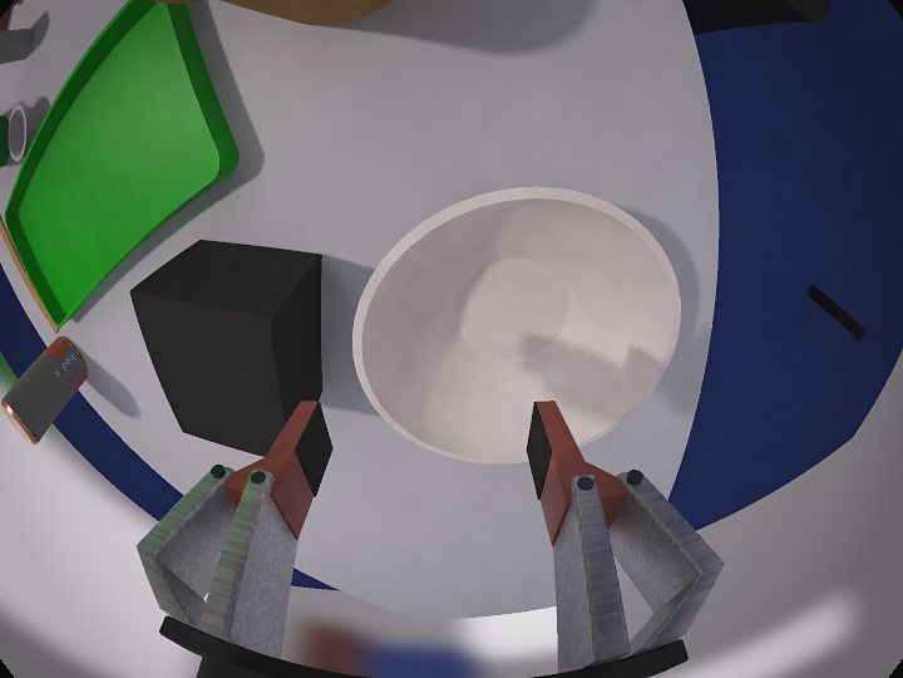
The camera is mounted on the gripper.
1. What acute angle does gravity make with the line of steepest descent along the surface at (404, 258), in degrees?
29
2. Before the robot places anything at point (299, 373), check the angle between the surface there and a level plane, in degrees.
90
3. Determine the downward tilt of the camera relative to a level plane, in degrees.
55
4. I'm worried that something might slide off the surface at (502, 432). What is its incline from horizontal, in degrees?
51
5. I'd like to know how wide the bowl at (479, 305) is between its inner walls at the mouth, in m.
0.164
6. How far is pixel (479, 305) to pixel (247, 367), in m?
0.135
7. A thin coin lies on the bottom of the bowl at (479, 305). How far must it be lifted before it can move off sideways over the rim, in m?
0.050
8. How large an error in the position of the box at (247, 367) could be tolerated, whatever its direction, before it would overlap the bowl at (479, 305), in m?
0.033
